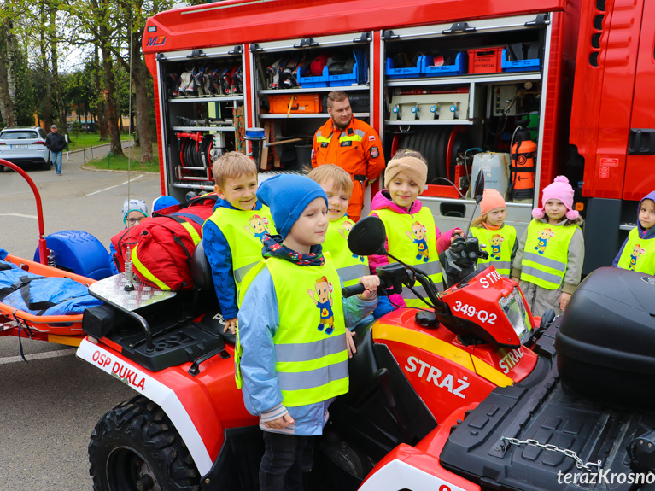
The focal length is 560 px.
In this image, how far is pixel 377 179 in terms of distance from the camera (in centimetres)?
565

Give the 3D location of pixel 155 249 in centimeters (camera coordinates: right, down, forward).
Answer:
(-80, 2, 256)

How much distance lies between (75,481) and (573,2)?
5.05 m

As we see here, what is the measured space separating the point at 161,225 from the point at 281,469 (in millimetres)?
1287

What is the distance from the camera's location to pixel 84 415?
346 cm

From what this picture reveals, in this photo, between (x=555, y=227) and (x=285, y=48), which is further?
(x=285, y=48)

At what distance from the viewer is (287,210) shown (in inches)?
74.4

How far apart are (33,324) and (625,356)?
9.20ft

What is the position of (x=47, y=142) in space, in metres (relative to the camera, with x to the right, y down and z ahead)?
(-9.79, -3.61, 19.17)

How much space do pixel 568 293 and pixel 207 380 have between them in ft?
8.57

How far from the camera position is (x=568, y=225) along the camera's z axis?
3815 millimetres

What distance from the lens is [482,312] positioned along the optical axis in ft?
6.12

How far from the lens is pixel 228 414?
2215 mm

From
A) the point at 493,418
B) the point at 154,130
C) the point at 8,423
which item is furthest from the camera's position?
the point at 154,130

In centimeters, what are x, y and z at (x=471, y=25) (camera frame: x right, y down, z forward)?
(122, -186, 472)

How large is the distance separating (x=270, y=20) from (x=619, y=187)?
149 inches

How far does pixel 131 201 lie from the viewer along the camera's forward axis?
4.24m

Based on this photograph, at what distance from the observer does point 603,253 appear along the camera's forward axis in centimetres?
434

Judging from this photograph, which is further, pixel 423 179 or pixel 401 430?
pixel 423 179

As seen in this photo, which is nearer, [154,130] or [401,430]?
[401,430]

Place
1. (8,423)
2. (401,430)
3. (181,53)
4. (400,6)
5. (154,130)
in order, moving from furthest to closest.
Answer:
(154,130) → (181,53) → (400,6) → (8,423) → (401,430)

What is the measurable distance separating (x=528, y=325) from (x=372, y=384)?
612mm

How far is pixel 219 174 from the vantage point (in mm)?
2749
